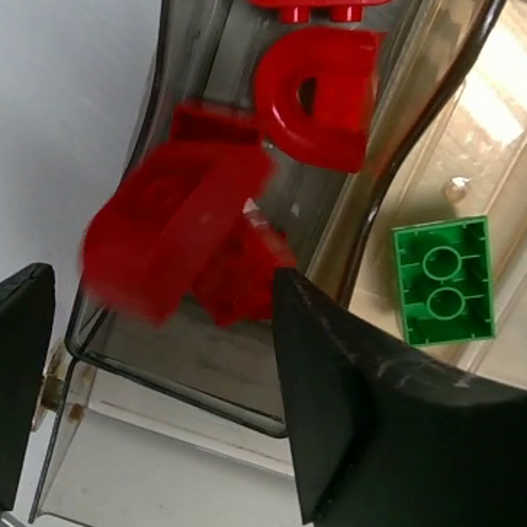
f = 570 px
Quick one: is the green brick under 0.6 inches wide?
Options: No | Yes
No
